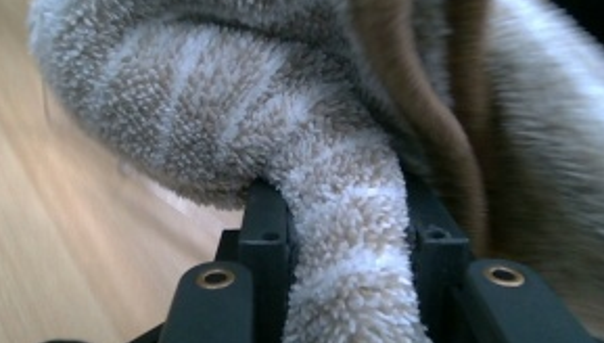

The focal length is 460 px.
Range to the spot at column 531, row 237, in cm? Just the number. 9.1
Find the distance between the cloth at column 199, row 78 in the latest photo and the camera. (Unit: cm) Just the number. 8.3
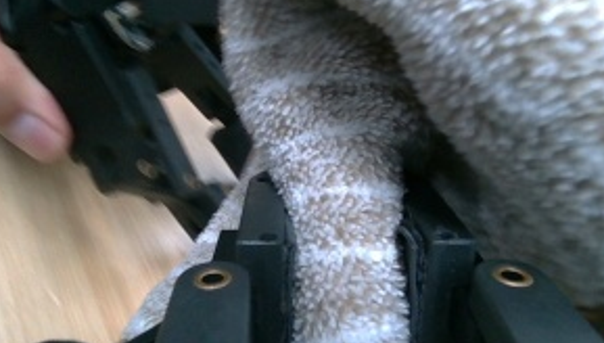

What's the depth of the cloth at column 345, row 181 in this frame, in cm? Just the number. 8.3
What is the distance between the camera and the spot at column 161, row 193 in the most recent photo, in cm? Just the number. 16.4
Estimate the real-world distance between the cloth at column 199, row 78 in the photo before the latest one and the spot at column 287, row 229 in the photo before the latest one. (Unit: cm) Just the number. 3.2
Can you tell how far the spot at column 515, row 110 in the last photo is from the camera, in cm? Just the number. 6.9
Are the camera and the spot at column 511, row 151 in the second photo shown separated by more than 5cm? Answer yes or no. yes
